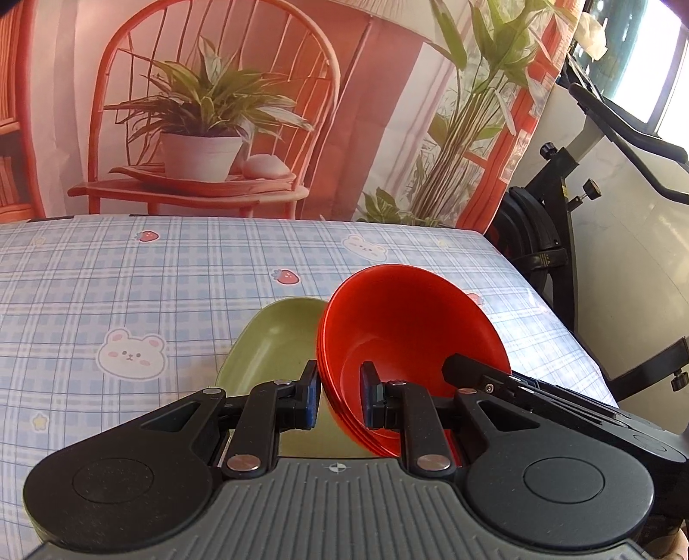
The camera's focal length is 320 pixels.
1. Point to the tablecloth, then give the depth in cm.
129,293, 24.0 centimetres
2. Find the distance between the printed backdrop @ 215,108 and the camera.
~36.3 centimetres
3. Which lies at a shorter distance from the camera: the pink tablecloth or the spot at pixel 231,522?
Pink tablecloth not found
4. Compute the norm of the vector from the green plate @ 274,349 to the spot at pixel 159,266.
~15.2 centimetres
